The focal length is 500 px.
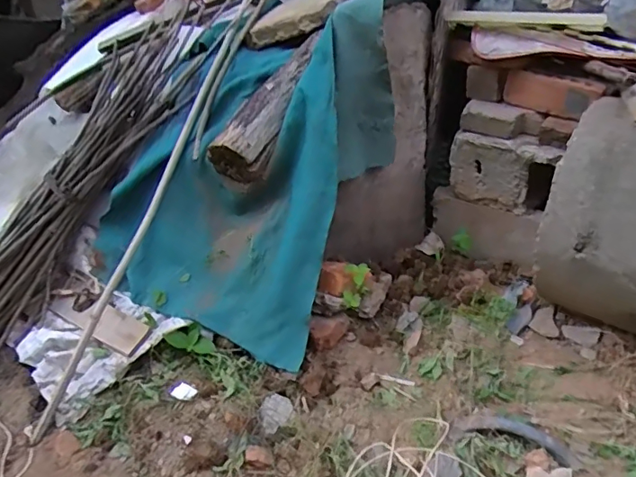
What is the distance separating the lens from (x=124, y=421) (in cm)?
109.7

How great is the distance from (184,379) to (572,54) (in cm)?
119.5

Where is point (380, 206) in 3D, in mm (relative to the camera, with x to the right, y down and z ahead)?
(174, -89, 1397)

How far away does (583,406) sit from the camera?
1.036 m

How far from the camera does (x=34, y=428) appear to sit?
1.115 m

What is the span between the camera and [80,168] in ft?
4.470

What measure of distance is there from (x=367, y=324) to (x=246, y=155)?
53.2cm

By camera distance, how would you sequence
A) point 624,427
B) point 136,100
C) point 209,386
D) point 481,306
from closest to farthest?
point 624,427
point 209,386
point 481,306
point 136,100

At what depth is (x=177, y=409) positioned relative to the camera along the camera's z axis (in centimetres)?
112.0

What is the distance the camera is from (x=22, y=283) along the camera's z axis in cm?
132.7

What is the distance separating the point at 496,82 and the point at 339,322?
0.746 m

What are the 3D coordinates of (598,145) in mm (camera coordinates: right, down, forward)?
(556, -185, 973)

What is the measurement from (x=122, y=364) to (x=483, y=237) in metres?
1.032

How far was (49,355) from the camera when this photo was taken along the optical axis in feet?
4.066

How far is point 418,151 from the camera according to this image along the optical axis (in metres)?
1.436

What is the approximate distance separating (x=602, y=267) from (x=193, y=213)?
0.976 meters

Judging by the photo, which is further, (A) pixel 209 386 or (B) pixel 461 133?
(B) pixel 461 133

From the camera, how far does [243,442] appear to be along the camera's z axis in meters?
1.002

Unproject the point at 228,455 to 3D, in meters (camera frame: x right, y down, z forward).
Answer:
(-0.175, 0.424, 0.995)

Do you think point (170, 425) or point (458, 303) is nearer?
point (170, 425)

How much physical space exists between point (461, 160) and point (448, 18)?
0.374 m

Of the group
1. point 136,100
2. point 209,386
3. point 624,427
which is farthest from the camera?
point 136,100

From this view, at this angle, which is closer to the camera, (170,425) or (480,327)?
(170,425)
